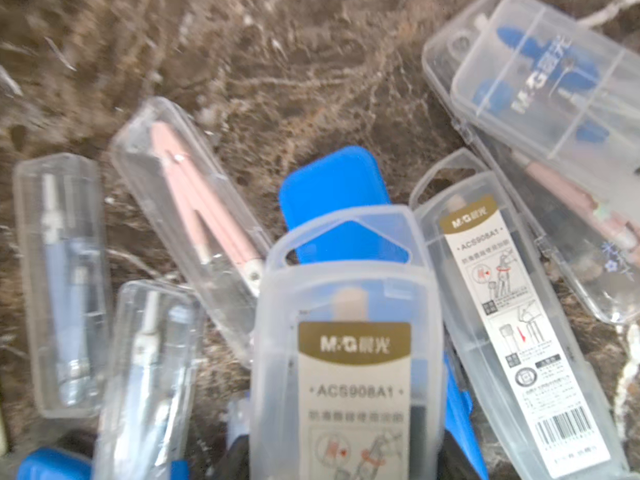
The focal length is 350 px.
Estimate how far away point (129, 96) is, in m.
0.203
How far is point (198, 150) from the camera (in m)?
0.177
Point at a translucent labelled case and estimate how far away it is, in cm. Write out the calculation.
Position in the image: (56, 183)
Edge pixels: (23, 289), (108, 282)
Size in pixels = sqrt((108 - 23)**2 + (289 - 282)**2) = 85 px
True size ~ 5.2 cm
Depth = focal length * true size / size in pixels = 350 * 5.2 / 85 = 21.4 cm
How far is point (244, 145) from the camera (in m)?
0.188
